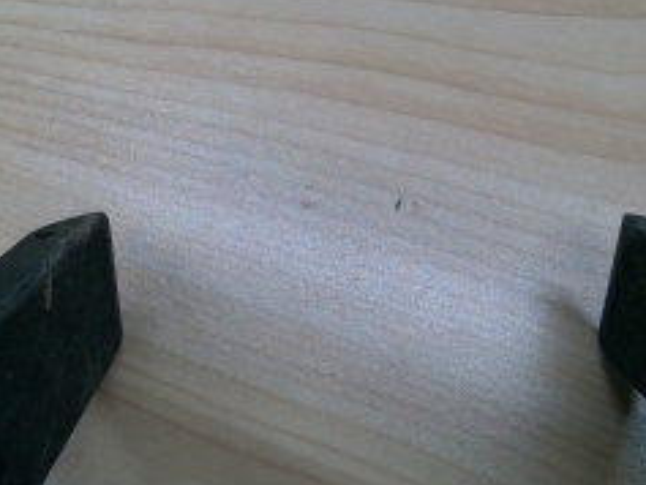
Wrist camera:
Input: What distance separates pixel x=263, y=407 from pixel x=369, y=173 in cm? Roughly is fine.
Output: 5
Input: Between pixel x=66, y=366 and pixel x=516, y=77, what's the distance in cm? Roughly is fine.
Output: 10
Input: What is the distance between pixel x=189, y=115 and pixel x=178, y=369, measured point to point in cm? Roughly is fine.
Output: 5
Input: How far from the camera would you say pixel x=66, y=366 is in cm? Roughly is fine.
Output: 7
